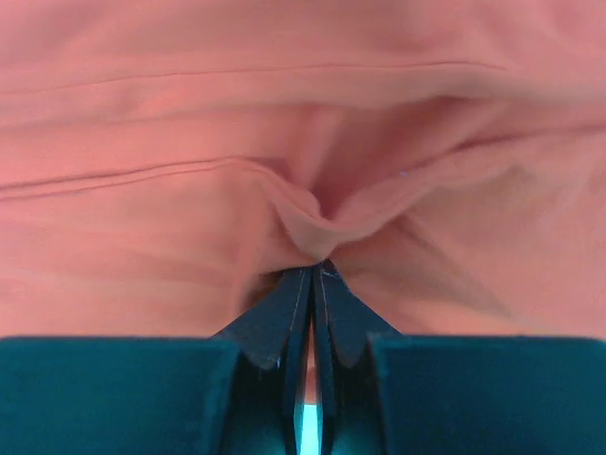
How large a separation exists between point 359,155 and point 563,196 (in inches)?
2.70

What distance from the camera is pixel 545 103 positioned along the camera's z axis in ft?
0.41

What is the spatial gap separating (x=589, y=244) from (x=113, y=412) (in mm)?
163

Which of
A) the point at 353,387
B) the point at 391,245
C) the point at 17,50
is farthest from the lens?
the point at 391,245

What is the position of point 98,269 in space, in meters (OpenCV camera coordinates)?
(-0.065, 0.013, 0.141)

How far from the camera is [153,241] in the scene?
0.447ft

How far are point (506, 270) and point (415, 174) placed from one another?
5.0 cm

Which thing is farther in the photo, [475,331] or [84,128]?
[475,331]

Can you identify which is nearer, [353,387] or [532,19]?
[353,387]

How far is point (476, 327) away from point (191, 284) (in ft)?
0.33

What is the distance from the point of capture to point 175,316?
0.485 ft

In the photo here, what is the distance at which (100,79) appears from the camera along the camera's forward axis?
0.11 meters

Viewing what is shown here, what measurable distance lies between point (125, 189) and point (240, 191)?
0.03 m

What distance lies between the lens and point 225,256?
0.14 meters

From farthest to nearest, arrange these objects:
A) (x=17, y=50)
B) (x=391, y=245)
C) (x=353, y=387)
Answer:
1. (x=391, y=245)
2. (x=17, y=50)
3. (x=353, y=387)

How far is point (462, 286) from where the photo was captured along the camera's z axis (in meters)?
0.14

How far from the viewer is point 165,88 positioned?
0.12 meters

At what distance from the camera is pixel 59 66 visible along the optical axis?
0.369 feet

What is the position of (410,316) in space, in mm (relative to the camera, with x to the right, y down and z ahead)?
(36, 30, 148)

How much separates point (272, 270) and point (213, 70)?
57mm

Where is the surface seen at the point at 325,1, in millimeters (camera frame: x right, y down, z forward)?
(6, -58, 110)

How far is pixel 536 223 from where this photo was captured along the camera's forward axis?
0.14 m

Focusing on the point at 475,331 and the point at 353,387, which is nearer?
the point at 353,387
